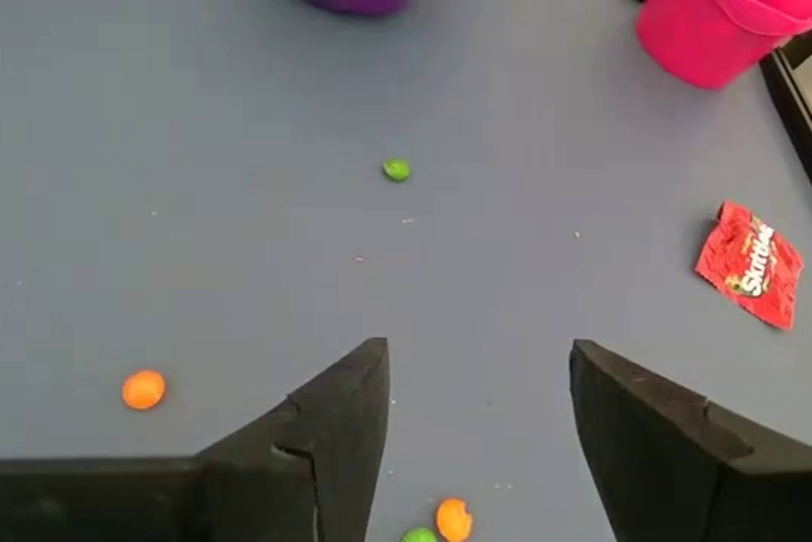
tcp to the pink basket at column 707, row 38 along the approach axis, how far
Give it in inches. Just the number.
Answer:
14.0
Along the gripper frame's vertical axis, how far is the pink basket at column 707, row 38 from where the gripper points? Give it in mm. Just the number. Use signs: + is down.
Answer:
-98
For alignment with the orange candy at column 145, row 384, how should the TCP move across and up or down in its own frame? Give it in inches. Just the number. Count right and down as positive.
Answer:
[-4.8, 2.0]
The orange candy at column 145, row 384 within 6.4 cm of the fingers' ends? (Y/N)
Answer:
N
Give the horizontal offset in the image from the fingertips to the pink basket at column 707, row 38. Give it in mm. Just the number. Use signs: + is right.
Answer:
217
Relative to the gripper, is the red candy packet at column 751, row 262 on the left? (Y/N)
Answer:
N
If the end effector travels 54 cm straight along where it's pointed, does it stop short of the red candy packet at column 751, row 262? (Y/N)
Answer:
N
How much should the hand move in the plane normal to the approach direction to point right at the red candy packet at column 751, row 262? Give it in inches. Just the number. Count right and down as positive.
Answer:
[8.1, 2.1]
